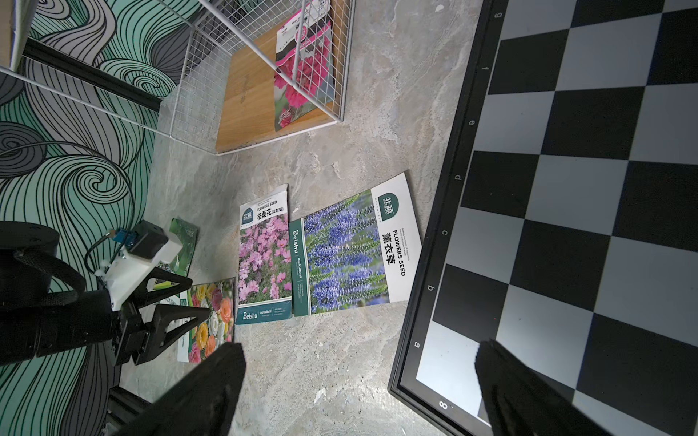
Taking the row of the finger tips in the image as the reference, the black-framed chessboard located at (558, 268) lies above it.
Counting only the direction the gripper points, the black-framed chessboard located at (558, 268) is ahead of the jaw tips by 0.053 m.
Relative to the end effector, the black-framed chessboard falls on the right.
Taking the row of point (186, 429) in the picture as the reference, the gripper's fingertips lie above it.
